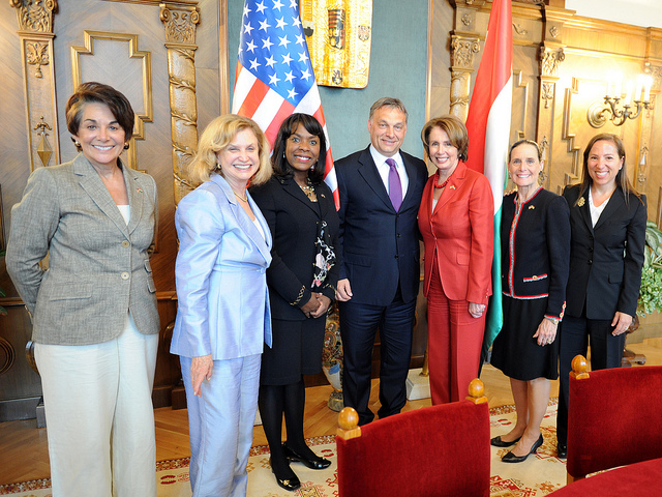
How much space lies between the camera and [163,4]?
300 cm

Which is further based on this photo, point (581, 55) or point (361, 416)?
point (581, 55)

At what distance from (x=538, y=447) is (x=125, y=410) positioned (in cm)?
226

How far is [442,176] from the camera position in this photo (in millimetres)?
2506

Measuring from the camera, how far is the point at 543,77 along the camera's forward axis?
4.05m

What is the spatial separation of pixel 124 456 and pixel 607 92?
4650 millimetres

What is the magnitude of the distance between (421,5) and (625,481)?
3.46 meters

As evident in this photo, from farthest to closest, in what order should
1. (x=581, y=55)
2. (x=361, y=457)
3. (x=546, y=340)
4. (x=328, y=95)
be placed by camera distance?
(x=581, y=55)
(x=328, y=95)
(x=546, y=340)
(x=361, y=457)

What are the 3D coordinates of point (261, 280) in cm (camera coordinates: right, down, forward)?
(-29, 13, 195)

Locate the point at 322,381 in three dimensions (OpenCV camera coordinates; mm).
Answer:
(-69, 1046, 3758)

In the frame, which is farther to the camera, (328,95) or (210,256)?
(328,95)

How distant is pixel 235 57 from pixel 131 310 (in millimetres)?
2110

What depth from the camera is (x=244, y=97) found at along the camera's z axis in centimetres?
258

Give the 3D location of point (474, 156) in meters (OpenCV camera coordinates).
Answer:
(0.89, -0.57, 2.97)

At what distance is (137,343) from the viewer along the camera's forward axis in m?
1.81

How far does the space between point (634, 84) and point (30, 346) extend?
5.15 m

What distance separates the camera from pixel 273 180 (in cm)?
219

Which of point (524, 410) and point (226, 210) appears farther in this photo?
point (524, 410)

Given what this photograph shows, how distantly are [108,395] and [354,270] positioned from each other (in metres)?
1.31

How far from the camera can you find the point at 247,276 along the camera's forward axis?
188 cm

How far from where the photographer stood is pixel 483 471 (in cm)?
129

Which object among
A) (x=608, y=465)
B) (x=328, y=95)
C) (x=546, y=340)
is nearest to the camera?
(x=608, y=465)

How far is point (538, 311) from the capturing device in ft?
8.14
